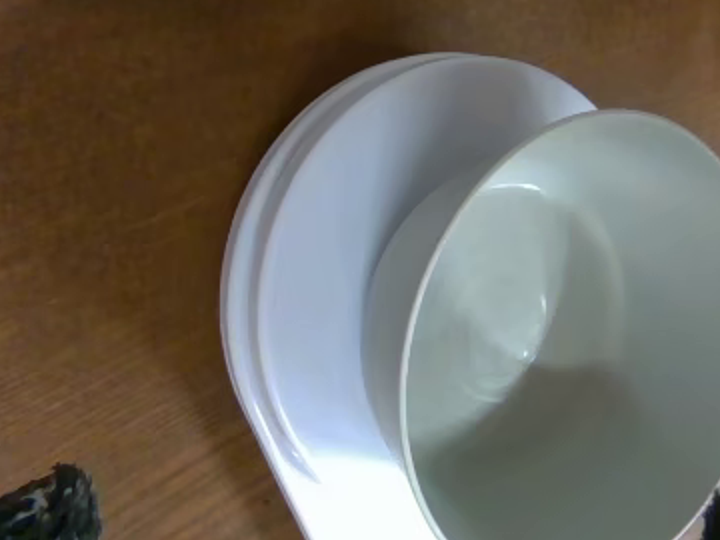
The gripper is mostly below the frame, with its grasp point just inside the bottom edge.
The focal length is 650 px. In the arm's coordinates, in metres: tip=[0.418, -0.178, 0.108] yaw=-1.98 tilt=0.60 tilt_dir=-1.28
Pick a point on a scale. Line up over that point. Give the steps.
Scale: at (427, 115)
Where the gripper would land: (258, 387)
Offset right in the image ≈ 0.046 m
Offset up in the image ≈ 0.073 m
Image right, in the arm's axes = (cos(yaw), sin(yaw)) = (cos(-1.98), sin(-1.98)) = (-0.398, -0.917)
Image up, in the arm's axes = (-sin(yaw), cos(yaw)) = (0.917, -0.398)
Move = offset right × image right + offset up × image up = 0.046 × (-0.398, -0.917) + 0.073 × (0.917, -0.398) = (0.049, -0.071) m
Target = tip + move = (0.418, -0.178) + (0.049, -0.071) = (0.467, -0.249) m
Length of the move = √(0.049² + (-0.071)²) = 0.086 m
Lined up to begin with (within 0.02 m)? 0.086 ≥ 0.02, so no
